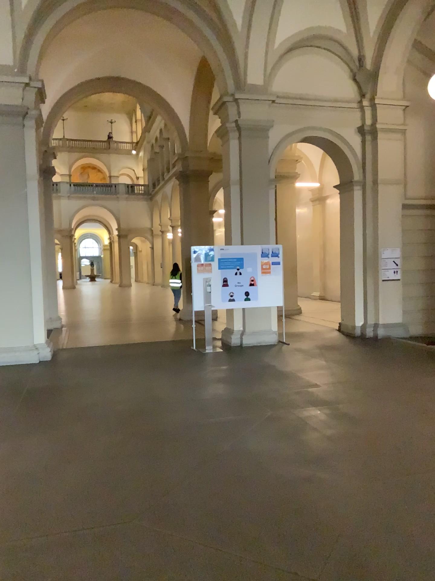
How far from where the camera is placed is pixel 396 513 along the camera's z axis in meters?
2.97

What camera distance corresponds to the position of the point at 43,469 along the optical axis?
12.2 ft

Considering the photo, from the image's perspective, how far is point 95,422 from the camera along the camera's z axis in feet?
15.8

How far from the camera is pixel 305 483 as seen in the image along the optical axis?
3.39 meters

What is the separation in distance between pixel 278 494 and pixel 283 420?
1.53 meters

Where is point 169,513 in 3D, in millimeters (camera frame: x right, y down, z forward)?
(-293, 1436, 3027)

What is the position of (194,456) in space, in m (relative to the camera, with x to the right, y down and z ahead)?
(-0.18, 1.40, 3.93)

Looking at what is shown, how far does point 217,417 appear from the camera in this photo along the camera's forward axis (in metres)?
4.88

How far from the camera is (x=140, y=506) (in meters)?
3.12

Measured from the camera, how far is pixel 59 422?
15.8ft

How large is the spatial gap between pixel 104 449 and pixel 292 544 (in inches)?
78.5

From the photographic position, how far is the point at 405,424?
4496mm

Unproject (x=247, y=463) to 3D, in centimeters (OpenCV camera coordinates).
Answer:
(24, 140, 377)

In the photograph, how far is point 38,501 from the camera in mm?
3219
